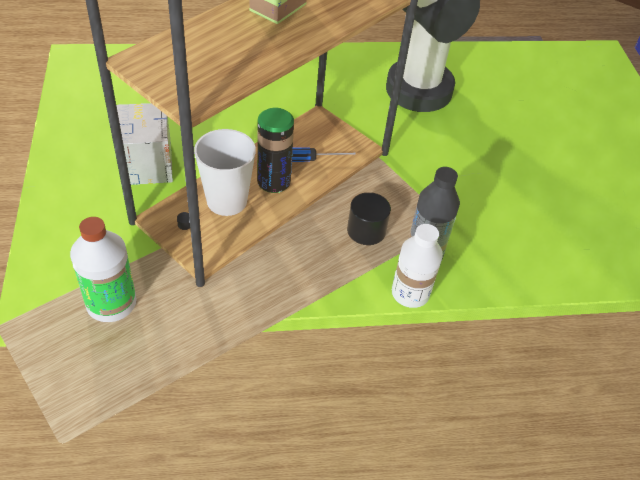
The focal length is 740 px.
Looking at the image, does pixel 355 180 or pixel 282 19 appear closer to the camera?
pixel 282 19

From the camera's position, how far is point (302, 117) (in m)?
1.272

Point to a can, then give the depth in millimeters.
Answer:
(274, 149), 1077 millimeters

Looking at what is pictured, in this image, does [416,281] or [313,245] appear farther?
[313,245]

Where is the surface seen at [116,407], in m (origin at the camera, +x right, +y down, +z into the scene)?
(-0.252, 0.207, 0.912)

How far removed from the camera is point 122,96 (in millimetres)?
1288

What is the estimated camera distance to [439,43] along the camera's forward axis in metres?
1.234

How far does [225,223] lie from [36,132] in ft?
1.234

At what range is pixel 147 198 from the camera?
1139 mm

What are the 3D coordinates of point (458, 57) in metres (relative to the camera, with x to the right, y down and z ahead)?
(0.269, -0.355, 1.432)

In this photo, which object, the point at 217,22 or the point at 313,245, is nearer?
the point at 217,22

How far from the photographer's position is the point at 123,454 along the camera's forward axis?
1.846 metres

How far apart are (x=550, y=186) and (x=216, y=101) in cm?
62.8

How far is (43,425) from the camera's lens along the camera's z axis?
1.880 m

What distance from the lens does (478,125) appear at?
1306mm

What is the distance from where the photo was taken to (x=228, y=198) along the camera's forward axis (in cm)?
107.9

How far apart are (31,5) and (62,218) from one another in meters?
2.305

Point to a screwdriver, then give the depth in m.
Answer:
(310, 154), 1.188 m

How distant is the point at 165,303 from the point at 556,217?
0.623 metres
